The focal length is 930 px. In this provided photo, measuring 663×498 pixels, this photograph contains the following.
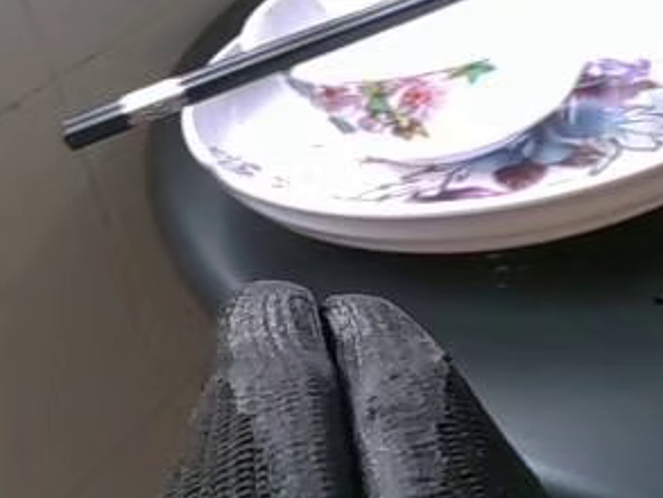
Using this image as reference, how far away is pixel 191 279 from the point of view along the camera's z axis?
0.338 m

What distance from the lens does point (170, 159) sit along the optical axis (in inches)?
15.70

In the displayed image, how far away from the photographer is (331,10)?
36.4 centimetres

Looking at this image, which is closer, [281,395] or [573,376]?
[281,395]

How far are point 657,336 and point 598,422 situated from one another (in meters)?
0.035

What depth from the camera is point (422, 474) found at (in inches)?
2.58

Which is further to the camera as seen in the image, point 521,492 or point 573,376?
point 573,376

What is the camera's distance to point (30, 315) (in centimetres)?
50.9

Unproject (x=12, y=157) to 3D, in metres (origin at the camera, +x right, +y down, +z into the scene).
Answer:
(-0.170, -0.049, 0.476)

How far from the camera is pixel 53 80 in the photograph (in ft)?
1.598

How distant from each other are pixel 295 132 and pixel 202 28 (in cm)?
25.5

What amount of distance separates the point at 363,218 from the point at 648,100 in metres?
0.128

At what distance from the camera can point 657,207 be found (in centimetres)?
26.4

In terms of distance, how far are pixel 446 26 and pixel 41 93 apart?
254 mm

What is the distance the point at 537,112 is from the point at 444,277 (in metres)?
0.071

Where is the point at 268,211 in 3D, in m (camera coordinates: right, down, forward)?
(-0.021, -0.012, 0.292)

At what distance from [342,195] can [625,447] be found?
13.5 centimetres

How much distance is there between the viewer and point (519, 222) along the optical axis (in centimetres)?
25.3

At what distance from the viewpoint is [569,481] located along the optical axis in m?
0.217

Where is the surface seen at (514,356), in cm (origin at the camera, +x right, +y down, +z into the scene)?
(4.8, 2.9, 25.1)
